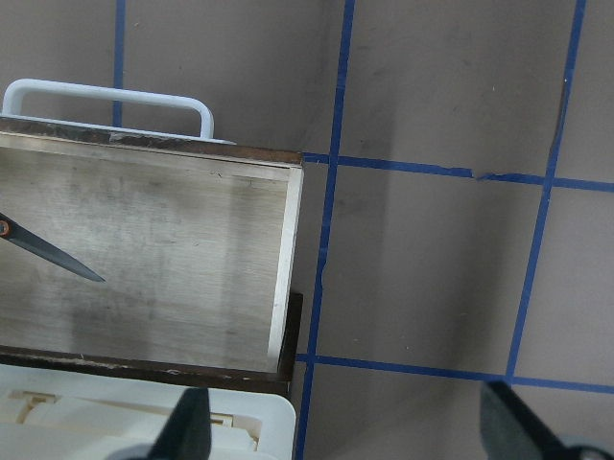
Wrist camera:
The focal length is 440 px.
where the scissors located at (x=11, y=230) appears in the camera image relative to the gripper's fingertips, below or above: Above.
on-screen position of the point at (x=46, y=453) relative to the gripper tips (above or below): Below.
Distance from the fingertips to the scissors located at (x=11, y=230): 262 millimeters.
